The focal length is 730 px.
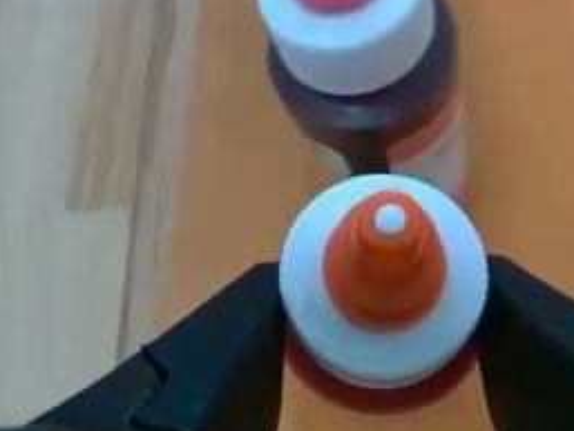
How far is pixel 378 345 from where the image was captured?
0.09m

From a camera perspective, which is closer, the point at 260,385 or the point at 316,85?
the point at 260,385

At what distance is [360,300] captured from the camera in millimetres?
87

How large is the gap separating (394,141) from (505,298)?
0.04 meters

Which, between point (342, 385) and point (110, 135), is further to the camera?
point (110, 135)

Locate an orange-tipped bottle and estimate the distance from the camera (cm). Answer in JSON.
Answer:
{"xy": [380, 282], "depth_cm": 8.5}

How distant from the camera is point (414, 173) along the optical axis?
0.13 metres

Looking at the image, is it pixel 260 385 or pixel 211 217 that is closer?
pixel 260 385

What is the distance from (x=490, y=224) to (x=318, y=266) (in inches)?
3.57

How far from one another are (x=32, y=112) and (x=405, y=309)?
0.504ft

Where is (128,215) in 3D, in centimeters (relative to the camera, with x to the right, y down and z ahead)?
(-4.1, 0.0, 19.2)

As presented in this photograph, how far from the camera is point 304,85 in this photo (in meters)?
0.12

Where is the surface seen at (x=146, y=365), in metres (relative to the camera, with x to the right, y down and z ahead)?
(-0.014, 0.015, 0.074)

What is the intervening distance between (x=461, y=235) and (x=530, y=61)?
0.342 feet

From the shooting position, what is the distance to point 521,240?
16.7cm

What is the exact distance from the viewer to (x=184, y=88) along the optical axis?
0.20 meters

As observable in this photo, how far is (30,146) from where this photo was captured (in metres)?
0.20

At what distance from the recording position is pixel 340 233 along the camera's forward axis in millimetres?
87
